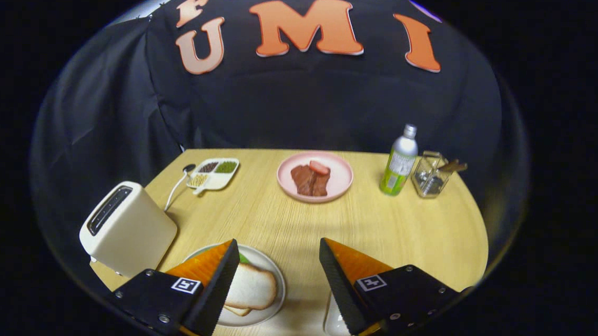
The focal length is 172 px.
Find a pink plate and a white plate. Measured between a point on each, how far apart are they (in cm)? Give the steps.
Pink plate: pixel (340, 180), depth ≈ 44.4 cm
White plate: pixel (274, 271), depth ≈ 23.7 cm
Difference across the image ≈ 23.4 cm
Depth difference = 44.4 − 23.7 = 20.7 cm
Straight-line distance = √(difference across the image² + depth difference²) = √(23.4² + 20.7²) = 31.2 cm
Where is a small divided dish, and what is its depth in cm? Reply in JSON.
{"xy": [214, 173], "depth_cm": 52.5}
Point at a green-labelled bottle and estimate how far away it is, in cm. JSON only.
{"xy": [399, 161], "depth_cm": 30.3}
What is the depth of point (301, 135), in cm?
65.0
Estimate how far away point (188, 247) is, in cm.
30.7
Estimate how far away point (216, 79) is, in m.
0.583
